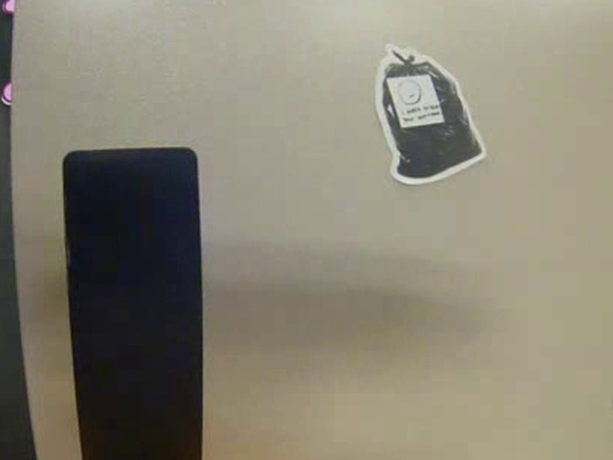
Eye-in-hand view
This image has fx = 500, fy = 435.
### For the log: distance between the surface at (0, 9) and the surface at (524, 285)?
[A] 84.8 inches
[B] 53.4 inches
B

### Check which of the surface at (516, 395) and the surface at (0, 9) is farther from the camera.
[A] the surface at (0, 9)
[B] the surface at (516, 395)
A

### At what distance from the camera does the surface at (357, 245) appear?
[A] 10.8 inches
[B] 4.3 inches
[C] 6.8 inches
C

